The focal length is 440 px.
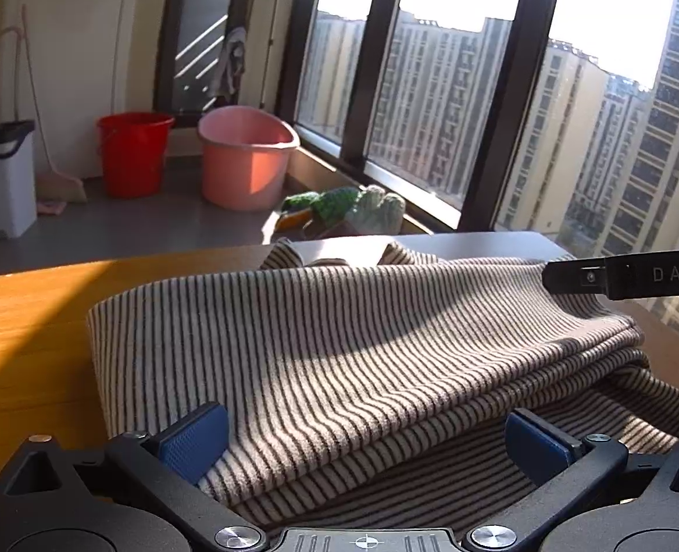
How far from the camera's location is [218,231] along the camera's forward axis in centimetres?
154.7

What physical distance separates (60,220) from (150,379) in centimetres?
166.6

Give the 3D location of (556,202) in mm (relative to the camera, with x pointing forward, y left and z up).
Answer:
(1038, -564, 203)

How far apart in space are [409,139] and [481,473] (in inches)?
58.14

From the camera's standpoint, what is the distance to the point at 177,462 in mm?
102

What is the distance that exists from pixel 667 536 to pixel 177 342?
0.17m

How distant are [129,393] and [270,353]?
5.7 centimetres

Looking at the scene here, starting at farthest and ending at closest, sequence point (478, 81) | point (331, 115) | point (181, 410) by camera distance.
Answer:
point (331, 115), point (478, 81), point (181, 410)

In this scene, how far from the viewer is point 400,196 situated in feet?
4.51

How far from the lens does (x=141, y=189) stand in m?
1.71

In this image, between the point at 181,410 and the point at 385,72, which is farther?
the point at 385,72

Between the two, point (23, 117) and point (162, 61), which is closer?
point (23, 117)

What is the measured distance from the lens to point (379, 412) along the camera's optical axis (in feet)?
0.48

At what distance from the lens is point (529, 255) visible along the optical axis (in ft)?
1.30

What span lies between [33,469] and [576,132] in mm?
1175

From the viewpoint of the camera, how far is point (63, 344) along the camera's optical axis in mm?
197

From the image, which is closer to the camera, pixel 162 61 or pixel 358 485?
pixel 358 485

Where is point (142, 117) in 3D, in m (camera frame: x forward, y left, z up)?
(1.781, 0.913, 0.742)

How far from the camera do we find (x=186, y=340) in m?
0.16

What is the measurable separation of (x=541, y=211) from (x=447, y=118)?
45.9 centimetres

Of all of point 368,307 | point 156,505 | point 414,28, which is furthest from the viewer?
point 414,28

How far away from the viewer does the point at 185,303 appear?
6.66 inches

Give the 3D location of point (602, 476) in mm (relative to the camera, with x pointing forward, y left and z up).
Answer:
(70, -53, -40)
